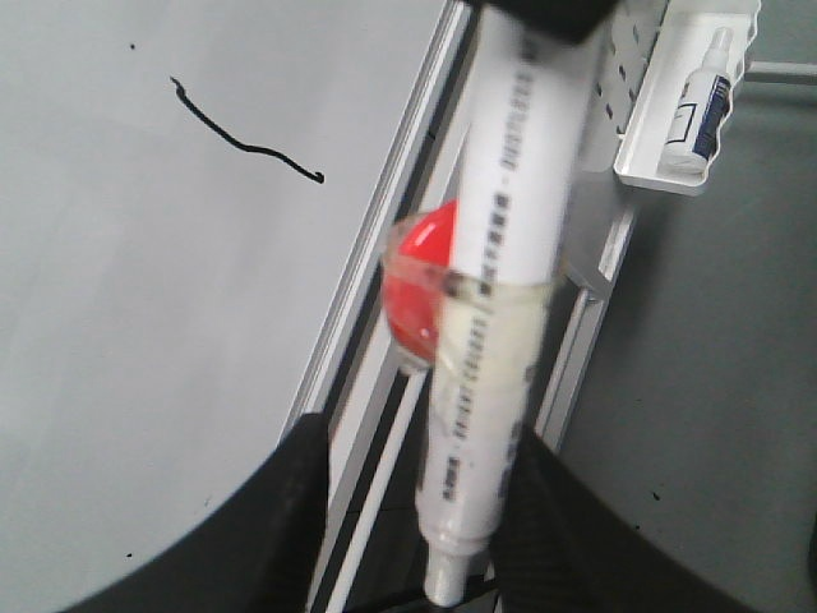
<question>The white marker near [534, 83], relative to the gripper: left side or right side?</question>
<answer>right</answer>
